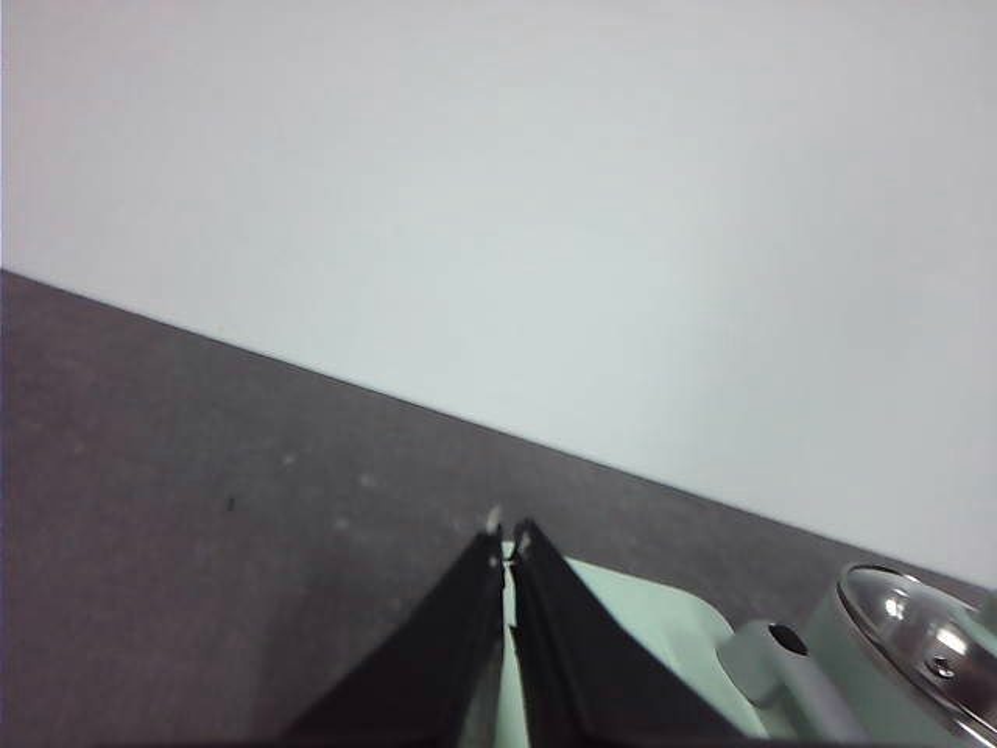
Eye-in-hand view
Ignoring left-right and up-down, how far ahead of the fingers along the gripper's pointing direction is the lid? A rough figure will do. Around 0.22 meters
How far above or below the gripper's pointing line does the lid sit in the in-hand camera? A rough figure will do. Down by 0.21 meters
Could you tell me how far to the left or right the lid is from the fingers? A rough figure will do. Right by 0.24 meters
